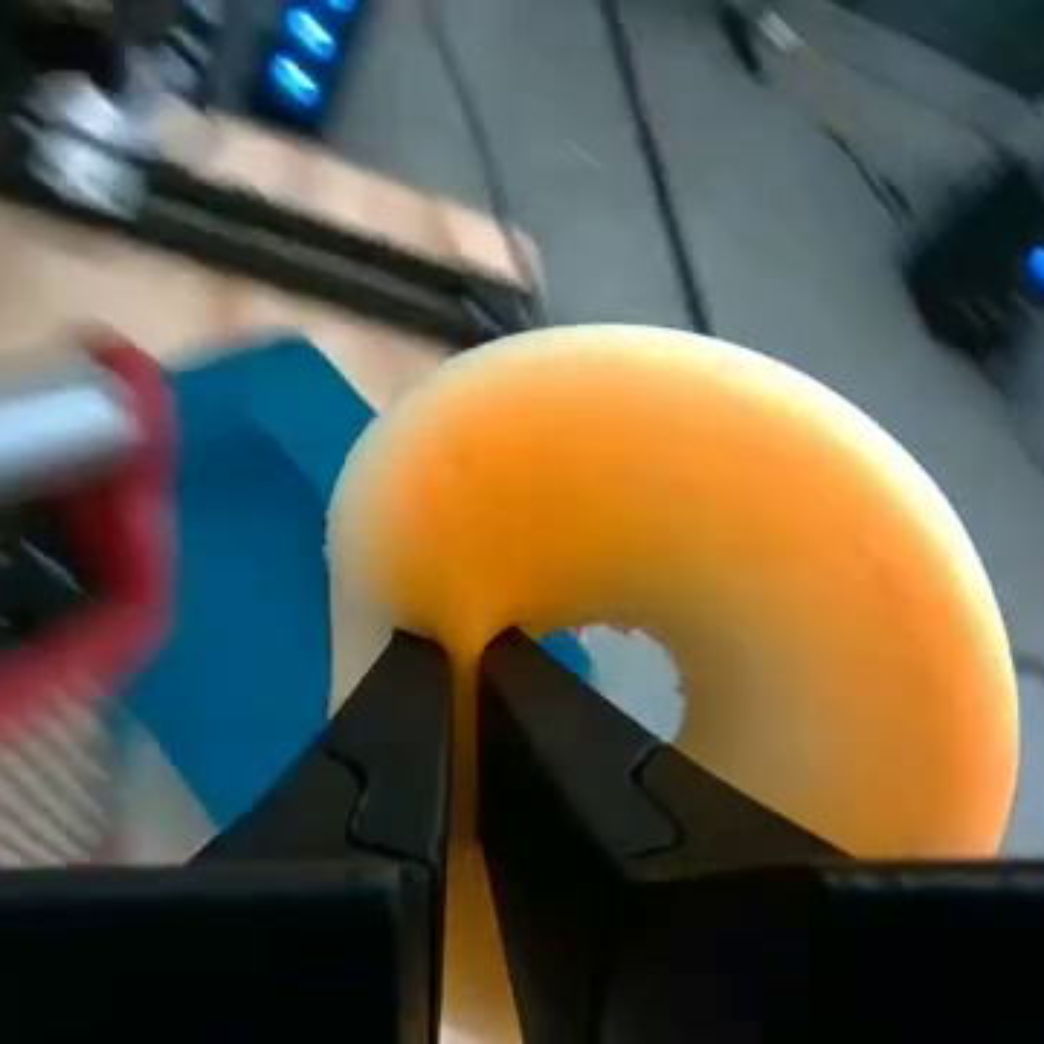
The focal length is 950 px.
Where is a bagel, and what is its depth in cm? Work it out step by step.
Location: (619, 477)
Opposite edges: (332, 564), (994, 607)
Size in pixels = sqrt((994 - 332)^2 + (607 - 564)^2) = 663 px
Actual size: about 7.1 cm
Distance from the camera = focal length * actual size / size in pixels = 950 * 7.1 / 663 = 10.2 cm
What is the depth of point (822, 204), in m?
3.511
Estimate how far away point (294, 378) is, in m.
0.520
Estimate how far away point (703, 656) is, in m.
0.107
